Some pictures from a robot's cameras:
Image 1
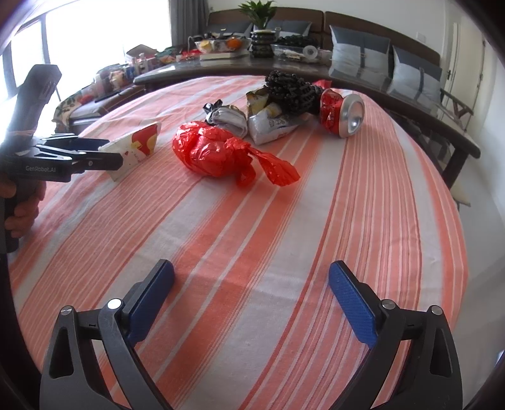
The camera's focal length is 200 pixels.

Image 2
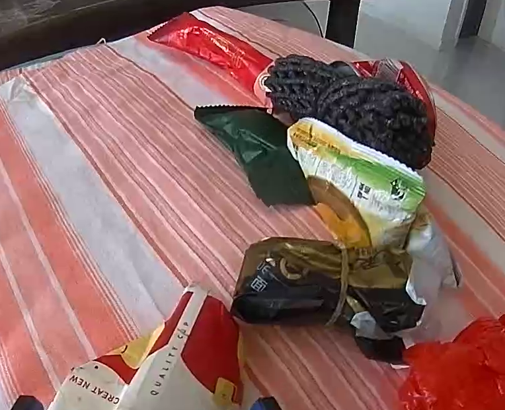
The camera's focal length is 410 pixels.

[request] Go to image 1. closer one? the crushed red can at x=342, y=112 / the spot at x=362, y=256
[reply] the spot at x=362, y=256
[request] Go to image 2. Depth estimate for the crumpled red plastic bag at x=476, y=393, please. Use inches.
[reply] 4.6 inches
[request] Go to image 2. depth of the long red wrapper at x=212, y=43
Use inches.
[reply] 11.1 inches
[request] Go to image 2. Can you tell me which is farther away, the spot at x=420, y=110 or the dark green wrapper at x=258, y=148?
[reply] the dark green wrapper at x=258, y=148
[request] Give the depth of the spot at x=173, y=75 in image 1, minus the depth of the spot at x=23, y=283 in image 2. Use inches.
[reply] 15.0 inches
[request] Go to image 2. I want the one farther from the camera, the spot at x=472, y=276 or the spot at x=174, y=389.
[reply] the spot at x=472, y=276
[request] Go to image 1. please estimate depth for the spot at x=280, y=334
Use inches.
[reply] 3.4 inches
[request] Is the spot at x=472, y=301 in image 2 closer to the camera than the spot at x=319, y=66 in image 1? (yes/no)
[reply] yes
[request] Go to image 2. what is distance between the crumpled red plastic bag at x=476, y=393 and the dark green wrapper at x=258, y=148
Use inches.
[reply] 6.1 inches
